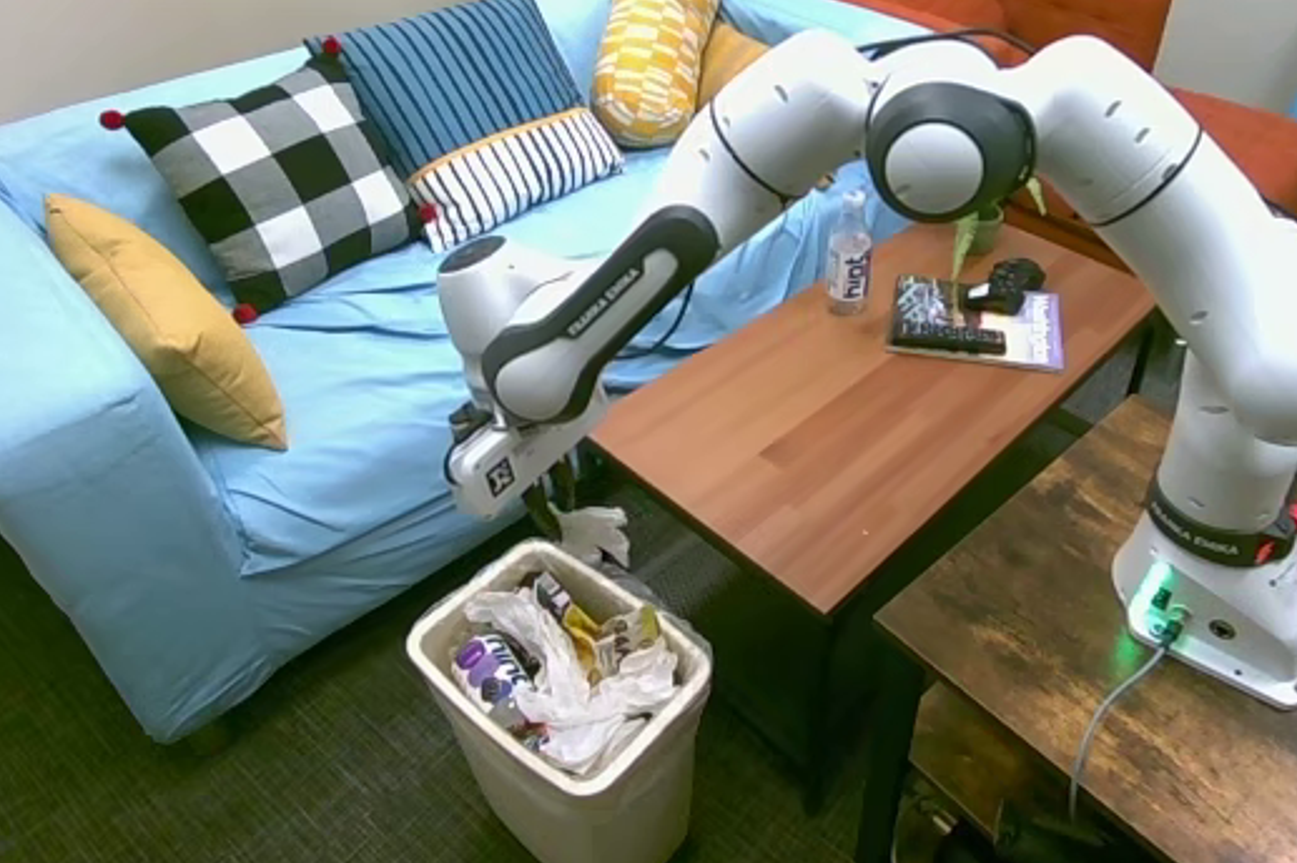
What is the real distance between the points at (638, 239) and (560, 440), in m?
0.34
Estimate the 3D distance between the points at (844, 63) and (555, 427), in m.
0.50
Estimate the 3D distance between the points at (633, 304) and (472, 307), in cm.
18.9
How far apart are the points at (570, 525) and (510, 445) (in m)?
0.15
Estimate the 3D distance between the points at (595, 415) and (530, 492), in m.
0.11
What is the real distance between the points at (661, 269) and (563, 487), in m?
0.38
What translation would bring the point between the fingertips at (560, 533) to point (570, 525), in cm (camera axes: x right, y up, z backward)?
1.2, 1.0, 0.6
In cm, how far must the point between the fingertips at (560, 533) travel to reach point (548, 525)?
3.0
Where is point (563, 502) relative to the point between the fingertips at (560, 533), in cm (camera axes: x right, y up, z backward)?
0.7, 3.7, 2.1
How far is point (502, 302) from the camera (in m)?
0.93
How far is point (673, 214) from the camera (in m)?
0.79
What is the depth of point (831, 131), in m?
0.78
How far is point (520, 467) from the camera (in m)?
1.01
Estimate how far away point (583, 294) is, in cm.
82.2
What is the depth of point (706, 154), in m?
0.80
